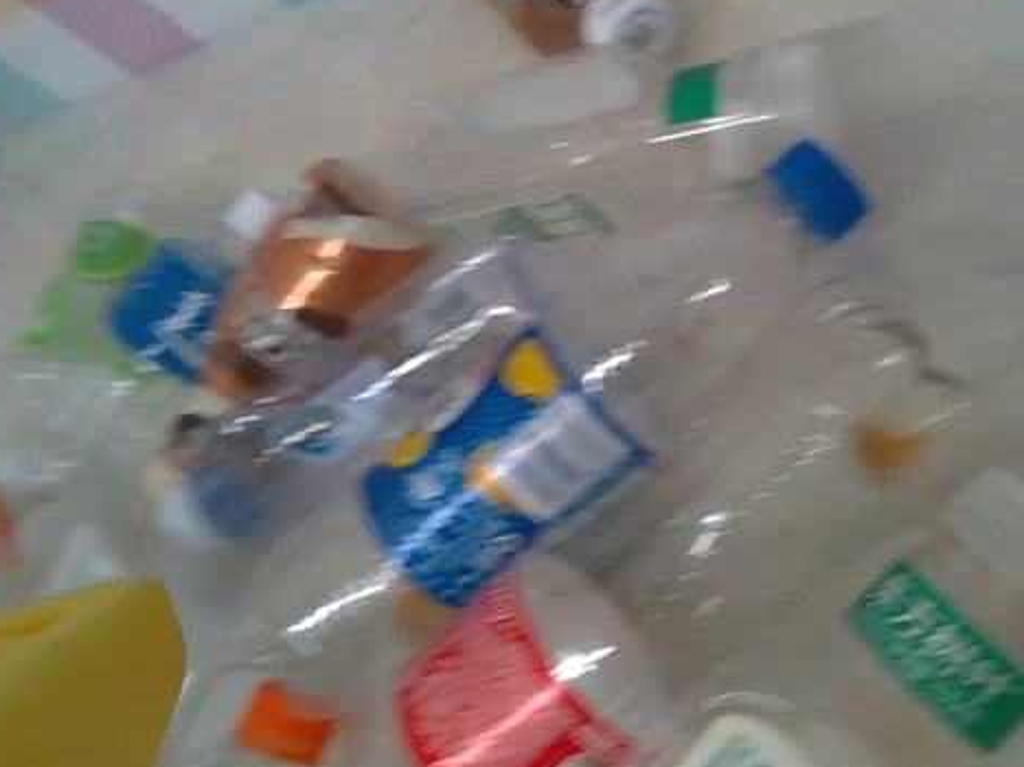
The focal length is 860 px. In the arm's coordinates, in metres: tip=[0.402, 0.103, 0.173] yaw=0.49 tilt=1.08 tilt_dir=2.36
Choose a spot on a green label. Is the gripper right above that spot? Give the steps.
Green label: pixel (954, 654)
Going straight down, the gripper lands at: (866, 703)
Gap right in the picture ≈ 0.019 m
Gap up in the picture ≈ 0.008 m
Picture right, in the arm's axes = (cos(yaw), sin(yaw)) = (cos(0.49), sin(0.49)) = (0.882, 0.471)
Picture up, in the arm's axes = (-sin(yaw), cos(yaw)) = (-0.471, 0.882)
Move = gap right × picture right + gap up × picture up = 0.019 × (0.882, 0.471) + 0.008 × (-0.471, 0.882) = (0.013, 0.016) m
New position = tip + move = (0.402, 0.103) + (0.013, 0.016) = (0.415, 0.119) m
Distance to move = √(0.013² + 0.016²) = 0.021 m
Lined up (within 0.02 m)? 0.021 ≥ 0.02, so no
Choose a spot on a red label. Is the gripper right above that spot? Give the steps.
Red label: pixel (505, 711)
Going straight down, the gripper lands at: (866, 703)
Gap right in the picture ≈ -0.084 m
Gap up in the picture ≈ 0.003 m
Picture right, in the arm's axes = (cos(yaw), sin(yaw)) = (cos(0.49), sin(0.49)) = (0.882, 0.471)
Picture up, in the arm's axes = (-sin(yaw), cos(yaw)) = (-0.471, 0.882)
Move = gap right × picture right + gap up × picture up = -0.084 × (0.882, 0.471) + 0.003 × (-0.471, 0.882) = (-0.076, -0.037) m
New position = tip + move = (0.402, 0.103) + (-0.076, -0.037) = (0.326, 0.066) m
Distance to move = √((-0.076)² + (-0.037)²) = 0.085 m
Lined up (within 0.02 m)? 0.085 ≥ 0.02, so no
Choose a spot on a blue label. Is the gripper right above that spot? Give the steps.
Blue label: pixel (496, 456)
Going straight down, the gripper lands at: (866, 703)
Gap right in the picture ≈ -0.091 m
Gap up in the picture ≈ 0.069 m
Picture right, in the arm's axes = (cos(yaw), sin(yaw)) = (cos(0.49), sin(0.49)) = (0.882, 0.471)
Picture up, in the arm's axes = (-sin(yaw), cos(yaw)) = (-0.471, 0.882)
Move = gap right × picture right + gap up × picture up = -0.091 × (0.882, 0.471) + 0.069 × (-0.471, 0.882) = (-0.113, 0.018) m
New position = tip + move = (0.402, 0.103) + (-0.113, 0.018) = (0.289, 0.121) m
Distance to move = √((-0.113)² + 0.018²) = 0.114 m
Lined up (within 0.02 m)? 0.114 ≥ 0.02, so no
